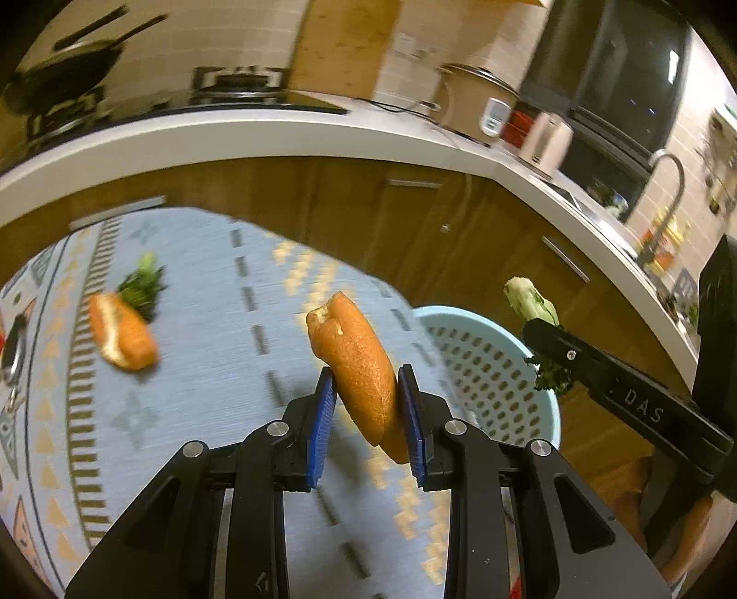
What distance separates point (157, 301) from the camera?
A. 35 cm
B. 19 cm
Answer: B. 19 cm
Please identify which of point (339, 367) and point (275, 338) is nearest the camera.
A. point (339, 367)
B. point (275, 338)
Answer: A. point (339, 367)
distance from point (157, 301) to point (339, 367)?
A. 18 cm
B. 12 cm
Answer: A. 18 cm
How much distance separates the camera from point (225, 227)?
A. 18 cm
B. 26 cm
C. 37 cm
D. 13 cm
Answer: B. 26 cm
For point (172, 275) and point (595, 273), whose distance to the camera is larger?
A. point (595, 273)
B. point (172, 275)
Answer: A. point (595, 273)
